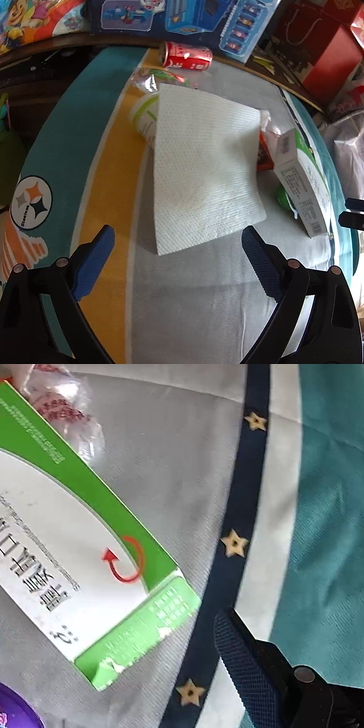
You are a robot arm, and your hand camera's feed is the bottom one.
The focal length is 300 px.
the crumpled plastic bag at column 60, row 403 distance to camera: 0.161 m
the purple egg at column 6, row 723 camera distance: 0.131 m
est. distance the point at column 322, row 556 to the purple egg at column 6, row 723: 0.217 m
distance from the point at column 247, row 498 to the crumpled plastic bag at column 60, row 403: 0.131 m
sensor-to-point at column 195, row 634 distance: 0.167 m
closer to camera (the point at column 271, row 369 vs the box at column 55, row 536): the box at column 55, row 536
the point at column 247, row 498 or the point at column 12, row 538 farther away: the point at column 247, row 498
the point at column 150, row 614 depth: 0.142 m
